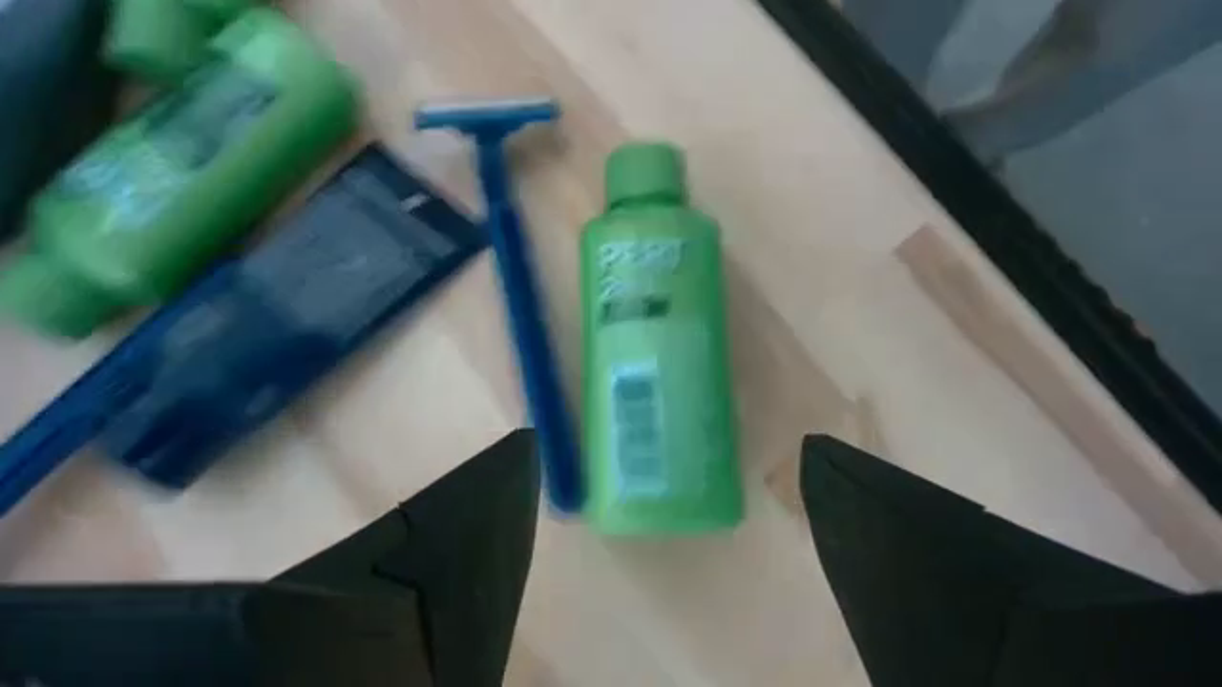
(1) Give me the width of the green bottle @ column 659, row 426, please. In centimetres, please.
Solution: 3.4 cm
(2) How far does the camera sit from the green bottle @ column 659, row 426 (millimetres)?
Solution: 137 mm
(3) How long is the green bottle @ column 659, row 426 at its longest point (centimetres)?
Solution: 9.6 cm
